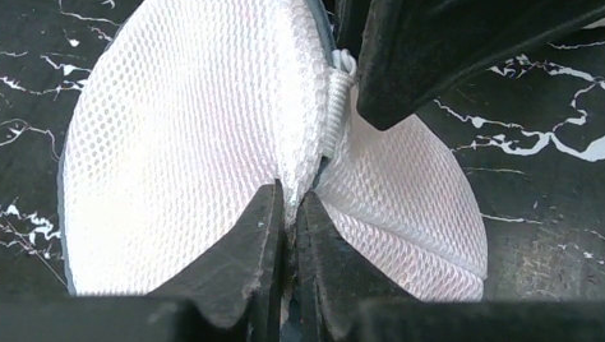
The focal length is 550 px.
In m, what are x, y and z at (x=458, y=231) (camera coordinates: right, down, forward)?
(0.058, 0.022, 0.206)

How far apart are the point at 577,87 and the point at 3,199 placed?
0.35 meters

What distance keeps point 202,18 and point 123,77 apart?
4.7 centimetres

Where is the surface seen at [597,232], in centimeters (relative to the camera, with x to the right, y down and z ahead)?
(15.9, 3.3, 30.0)

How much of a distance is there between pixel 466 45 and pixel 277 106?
0.05m

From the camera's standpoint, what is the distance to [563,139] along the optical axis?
12.56 inches

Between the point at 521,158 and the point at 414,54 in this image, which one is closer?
the point at 414,54

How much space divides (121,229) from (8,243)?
0.16 meters

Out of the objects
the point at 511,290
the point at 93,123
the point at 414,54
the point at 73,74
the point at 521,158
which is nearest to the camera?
the point at 414,54

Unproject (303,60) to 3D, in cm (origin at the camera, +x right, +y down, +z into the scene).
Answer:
(0.0, -3.1, 15.2)

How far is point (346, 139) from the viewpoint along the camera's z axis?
157 millimetres

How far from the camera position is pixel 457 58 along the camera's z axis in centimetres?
13.4

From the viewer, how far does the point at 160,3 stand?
20.9 centimetres

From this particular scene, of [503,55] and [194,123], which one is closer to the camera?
[503,55]

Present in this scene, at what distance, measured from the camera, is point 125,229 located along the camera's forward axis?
19.9 centimetres

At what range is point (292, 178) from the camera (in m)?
0.14

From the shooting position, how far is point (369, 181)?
16.9cm

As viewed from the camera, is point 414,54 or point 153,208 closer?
point 414,54

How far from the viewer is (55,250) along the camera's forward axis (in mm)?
316

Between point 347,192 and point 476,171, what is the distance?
0.581 ft

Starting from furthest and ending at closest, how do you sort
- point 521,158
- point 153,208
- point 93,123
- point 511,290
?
point 521,158 > point 511,290 > point 93,123 > point 153,208

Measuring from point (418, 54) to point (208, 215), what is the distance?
84mm

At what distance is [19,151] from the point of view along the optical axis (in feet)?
1.11
